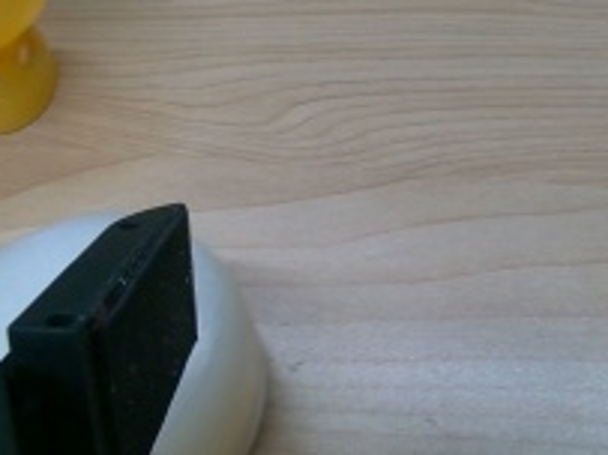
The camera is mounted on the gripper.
**quick check: the surface at x=205, y=46 or the surface at x=591, y=438 closer to cam? Answer in a sentence.**
The surface at x=591, y=438 is closer.

**ok so the surface at x=426, y=408 and the surface at x=277, y=190, which one is further away from the camera in this shot
Tell me briefly.**
Farther: the surface at x=277, y=190

**Along the viewing direction, how far away is the surface at x=202, y=285? Tell me briefly.**
Estimated at 0.131 meters.

**Range to the surface at x=268, y=390? Tell me briefly.**
Roughly 0.150 meters from the viewpoint.

